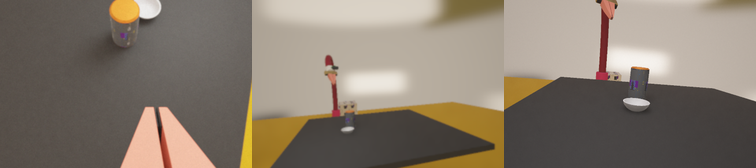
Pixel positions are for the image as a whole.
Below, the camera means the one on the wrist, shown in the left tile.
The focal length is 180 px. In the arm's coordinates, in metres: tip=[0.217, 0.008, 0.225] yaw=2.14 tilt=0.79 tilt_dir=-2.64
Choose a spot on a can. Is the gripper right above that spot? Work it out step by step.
Can: at (124, 21)
Going straight down, the gripper lands at: (132, 126)
Offset right in the picture: about -0.022 m
Offset up in the picture: about 0.204 m
Picture right, in the arm's axes = (cos(yaw), sin(yaw)) = (cos(2.14), sin(2.14)) = (-0.539, 0.842)
Picture up, in the arm's axes = (-sin(yaw), cos(yaw)) = (-0.842, -0.539)
Move = offset right * picture right + offset up * picture up = -0.022 * (-0.539, 0.842) + 0.204 * (-0.842, -0.539) = (-0.160, -0.128) m
Goal = tip + move = (0.217, 0.008) + (-0.160, -0.128) = (0.057, -0.120) m
Distance to move = sqrt((-0.160)^2 + (-0.128)^2) = 0.205 m
Lined up (within 0.02 m)? 0.205 >= 0.02, so no
